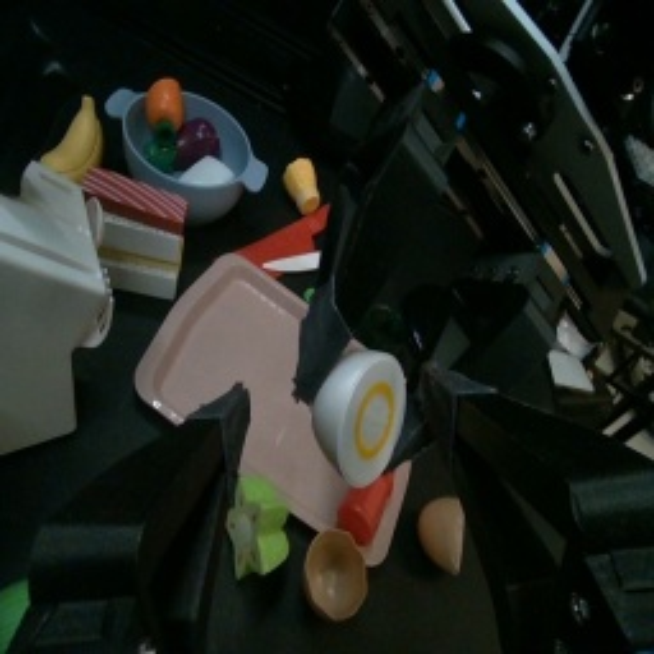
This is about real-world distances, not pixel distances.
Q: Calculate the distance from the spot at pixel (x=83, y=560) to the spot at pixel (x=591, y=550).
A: 3.6 in
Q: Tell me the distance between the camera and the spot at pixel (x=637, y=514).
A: 2.9 in
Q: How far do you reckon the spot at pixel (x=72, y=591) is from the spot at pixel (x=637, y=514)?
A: 4.0 in
